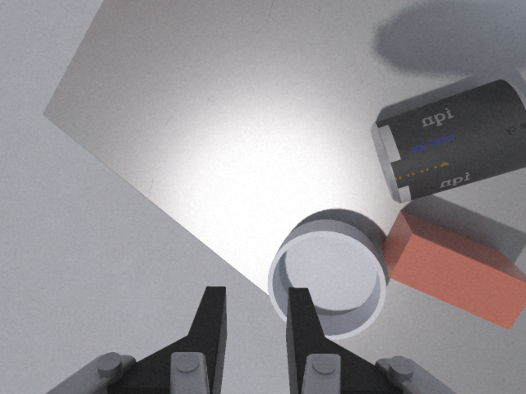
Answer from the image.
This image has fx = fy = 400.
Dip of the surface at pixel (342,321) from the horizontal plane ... 89°
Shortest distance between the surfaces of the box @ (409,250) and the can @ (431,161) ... 18 mm
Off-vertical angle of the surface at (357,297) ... 90°
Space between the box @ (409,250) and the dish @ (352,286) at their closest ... 5 mm
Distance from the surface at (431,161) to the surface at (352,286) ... 164 mm
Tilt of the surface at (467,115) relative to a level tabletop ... 35°
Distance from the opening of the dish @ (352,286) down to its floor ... 37 mm
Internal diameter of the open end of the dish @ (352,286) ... 101 mm
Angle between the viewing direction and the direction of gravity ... 17°
